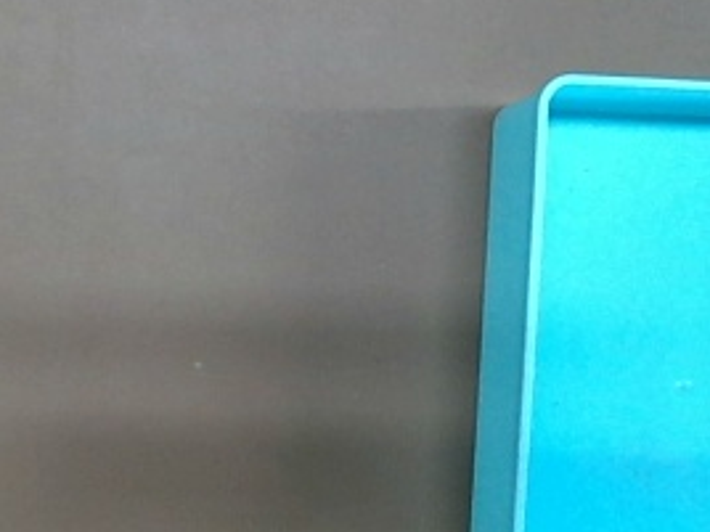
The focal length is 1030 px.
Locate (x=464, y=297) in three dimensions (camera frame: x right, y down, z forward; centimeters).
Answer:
(5.7, 1.6, 57.6)

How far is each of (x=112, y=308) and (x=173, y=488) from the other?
4.13 inches

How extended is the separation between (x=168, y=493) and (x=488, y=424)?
17.5 cm

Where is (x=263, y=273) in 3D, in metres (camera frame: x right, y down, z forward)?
(-0.051, 0.004, 0.557)

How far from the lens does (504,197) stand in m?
0.53

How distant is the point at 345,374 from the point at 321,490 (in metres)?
0.07

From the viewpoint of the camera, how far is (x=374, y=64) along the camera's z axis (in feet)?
1.81

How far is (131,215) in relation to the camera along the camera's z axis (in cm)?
54.2

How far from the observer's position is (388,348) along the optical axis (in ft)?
1.88

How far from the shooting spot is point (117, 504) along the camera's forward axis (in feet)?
1.84

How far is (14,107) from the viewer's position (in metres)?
0.53

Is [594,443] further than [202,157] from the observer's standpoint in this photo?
Yes

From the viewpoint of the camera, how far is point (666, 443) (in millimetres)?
600

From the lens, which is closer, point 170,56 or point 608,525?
point 170,56

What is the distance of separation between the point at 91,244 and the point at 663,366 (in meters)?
0.32

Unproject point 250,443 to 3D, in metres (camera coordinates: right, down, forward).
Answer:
(-0.059, 0.097, 0.567)

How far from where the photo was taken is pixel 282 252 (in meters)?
0.56

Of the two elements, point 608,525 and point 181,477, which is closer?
point 181,477

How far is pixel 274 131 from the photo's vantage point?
549 mm

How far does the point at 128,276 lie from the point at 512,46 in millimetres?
240

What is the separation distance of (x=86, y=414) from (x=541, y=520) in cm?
25.5
